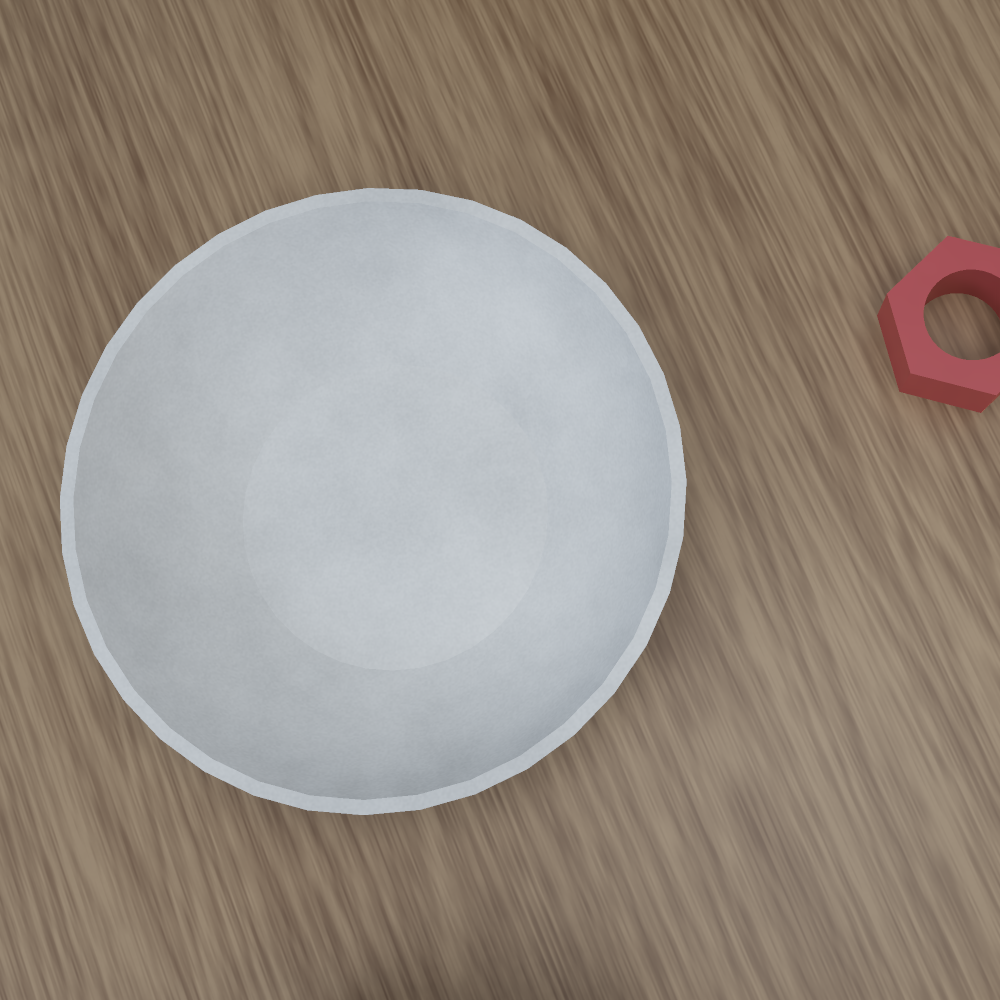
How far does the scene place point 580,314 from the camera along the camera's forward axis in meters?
0.328

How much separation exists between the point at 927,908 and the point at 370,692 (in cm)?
12.9

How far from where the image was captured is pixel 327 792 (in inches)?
12.20

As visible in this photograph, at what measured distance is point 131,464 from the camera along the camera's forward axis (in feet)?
1.110

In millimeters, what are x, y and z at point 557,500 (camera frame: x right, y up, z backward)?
(13, 0, -344)

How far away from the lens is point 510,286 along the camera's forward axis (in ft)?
1.104

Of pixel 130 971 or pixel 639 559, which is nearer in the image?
pixel 639 559

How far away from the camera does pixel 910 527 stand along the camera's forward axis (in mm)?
340

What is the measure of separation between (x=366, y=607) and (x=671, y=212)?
117 mm

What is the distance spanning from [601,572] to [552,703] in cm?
3.2

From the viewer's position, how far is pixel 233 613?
0.345m

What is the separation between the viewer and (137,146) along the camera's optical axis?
0.377 meters

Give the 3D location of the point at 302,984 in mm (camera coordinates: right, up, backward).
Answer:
(-44, -107, -338)

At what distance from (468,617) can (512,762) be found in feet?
0.155

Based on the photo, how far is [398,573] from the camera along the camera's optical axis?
1.138 feet

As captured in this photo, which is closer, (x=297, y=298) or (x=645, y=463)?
(x=645, y=463)

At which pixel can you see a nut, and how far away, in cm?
[913, 341], 33.0 cm
